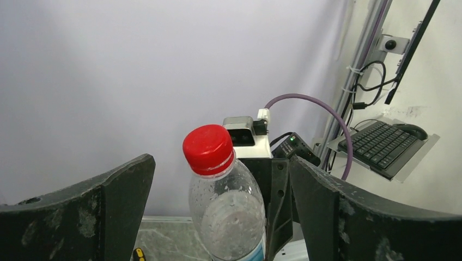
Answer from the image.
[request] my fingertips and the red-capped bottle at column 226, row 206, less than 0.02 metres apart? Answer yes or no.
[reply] No.
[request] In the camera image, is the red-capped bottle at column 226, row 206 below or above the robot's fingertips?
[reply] Below.
